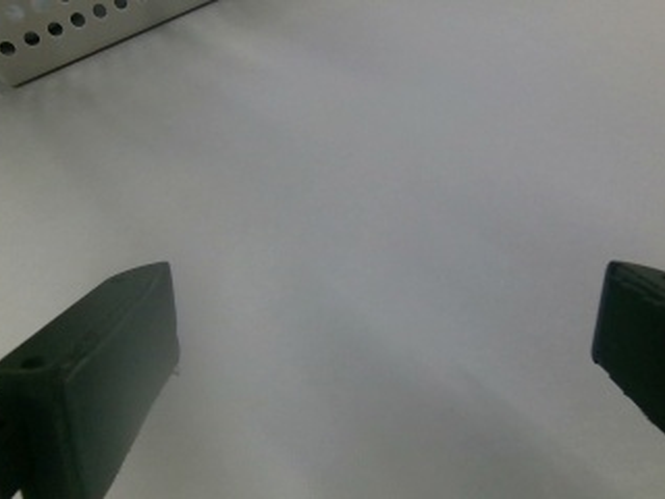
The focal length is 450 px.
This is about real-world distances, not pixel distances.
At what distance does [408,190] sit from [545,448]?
109 mm

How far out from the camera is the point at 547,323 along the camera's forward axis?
147mm

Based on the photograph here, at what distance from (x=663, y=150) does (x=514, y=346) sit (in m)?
0.12

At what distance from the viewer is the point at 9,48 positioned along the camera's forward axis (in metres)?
0.28

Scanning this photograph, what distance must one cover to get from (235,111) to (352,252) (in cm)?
11.9

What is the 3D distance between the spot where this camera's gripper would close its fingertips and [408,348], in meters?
0.05

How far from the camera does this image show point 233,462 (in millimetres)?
135

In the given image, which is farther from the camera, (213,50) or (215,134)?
(213,50)

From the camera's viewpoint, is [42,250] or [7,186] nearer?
[42,250]

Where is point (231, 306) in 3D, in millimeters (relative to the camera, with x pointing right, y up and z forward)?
(-37, -21, 169)

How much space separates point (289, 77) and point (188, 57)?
7.8 centimetres

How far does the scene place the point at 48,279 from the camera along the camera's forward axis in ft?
0.62

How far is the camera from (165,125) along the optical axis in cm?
24.6

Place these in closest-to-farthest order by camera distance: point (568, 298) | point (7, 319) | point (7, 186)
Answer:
point (568, 298) → point (7, 319) → point (7, 186)

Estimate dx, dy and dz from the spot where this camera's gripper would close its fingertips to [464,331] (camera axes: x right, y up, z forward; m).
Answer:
(0.033, -0.021, 0.037)

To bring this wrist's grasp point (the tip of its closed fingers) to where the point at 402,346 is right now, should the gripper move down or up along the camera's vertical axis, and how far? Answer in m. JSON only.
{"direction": "down", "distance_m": 0.026}

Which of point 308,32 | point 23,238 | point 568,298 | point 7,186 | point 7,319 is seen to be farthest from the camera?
point 308,32

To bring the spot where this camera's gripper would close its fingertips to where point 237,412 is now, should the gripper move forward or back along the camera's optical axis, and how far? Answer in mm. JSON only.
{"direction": "forward", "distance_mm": 32}

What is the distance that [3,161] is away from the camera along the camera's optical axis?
24.5cm

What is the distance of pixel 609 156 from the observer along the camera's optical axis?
0.617ft

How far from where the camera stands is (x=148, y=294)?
7.7 cm

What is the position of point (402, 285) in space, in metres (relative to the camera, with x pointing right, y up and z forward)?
(0.025, -0.013, 0.164)

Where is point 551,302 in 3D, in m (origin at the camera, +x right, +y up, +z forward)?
(0.074, -0.018, 0.151)

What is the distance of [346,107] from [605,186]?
4.99 inches

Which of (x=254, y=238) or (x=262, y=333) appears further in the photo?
(x=254, y=238)

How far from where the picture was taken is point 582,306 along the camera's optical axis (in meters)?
0.15

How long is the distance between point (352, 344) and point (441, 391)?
0.03 m
